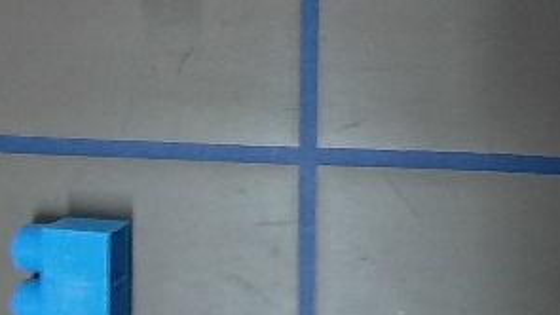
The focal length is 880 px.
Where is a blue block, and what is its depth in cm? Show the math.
Location: (73, 306)
Endpoints: (12, 308), (130, 308)
Apparent span = 130 - 12 = 118 px
Actual span ≈ 6.2 cm
Distance = focal length * actual span / apparent span = 880 * 6.2 / 118 = 46.2 cm
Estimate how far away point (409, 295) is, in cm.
49.8
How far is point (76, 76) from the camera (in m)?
0.49
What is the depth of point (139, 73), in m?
0.49
